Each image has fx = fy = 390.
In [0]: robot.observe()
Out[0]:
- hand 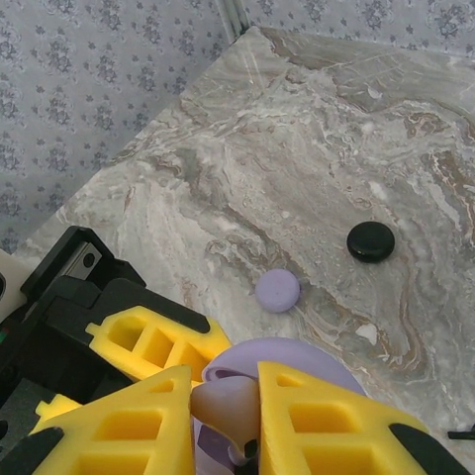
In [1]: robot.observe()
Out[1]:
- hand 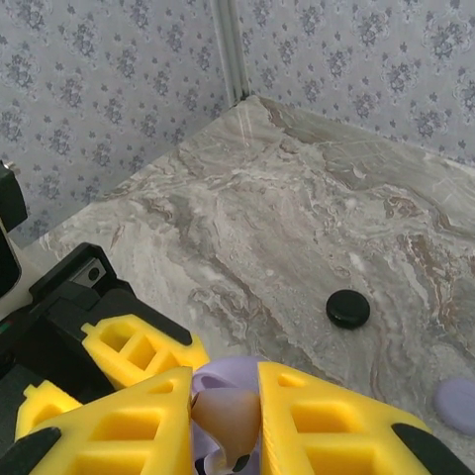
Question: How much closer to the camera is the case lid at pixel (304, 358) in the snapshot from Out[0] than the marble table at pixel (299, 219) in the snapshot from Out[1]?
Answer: 18.7 inches

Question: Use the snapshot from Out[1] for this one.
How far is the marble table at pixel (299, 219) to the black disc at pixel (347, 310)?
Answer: 7.0 inches

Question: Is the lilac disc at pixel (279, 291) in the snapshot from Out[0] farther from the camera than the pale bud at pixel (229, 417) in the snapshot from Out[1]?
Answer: Yep

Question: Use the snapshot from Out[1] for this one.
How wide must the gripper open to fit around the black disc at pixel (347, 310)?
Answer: 1.9 inches

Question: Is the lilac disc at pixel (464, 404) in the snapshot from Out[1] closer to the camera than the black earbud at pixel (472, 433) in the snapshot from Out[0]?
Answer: Nope

